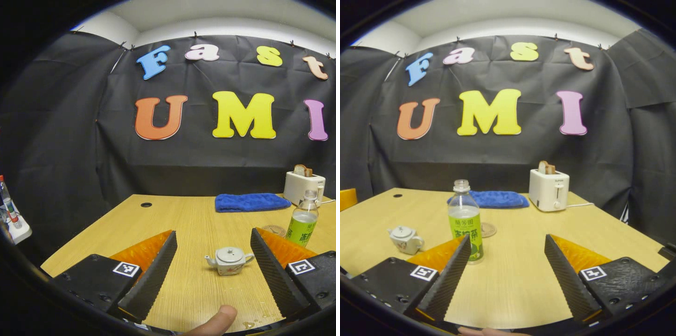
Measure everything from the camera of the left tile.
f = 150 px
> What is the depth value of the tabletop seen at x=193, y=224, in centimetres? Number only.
46.9
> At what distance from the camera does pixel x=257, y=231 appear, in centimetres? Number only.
11.2
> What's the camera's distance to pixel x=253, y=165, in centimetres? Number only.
63.8
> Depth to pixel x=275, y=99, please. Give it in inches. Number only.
22.8
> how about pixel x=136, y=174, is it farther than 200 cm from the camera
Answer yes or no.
no
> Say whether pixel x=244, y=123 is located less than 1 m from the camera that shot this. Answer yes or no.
yes
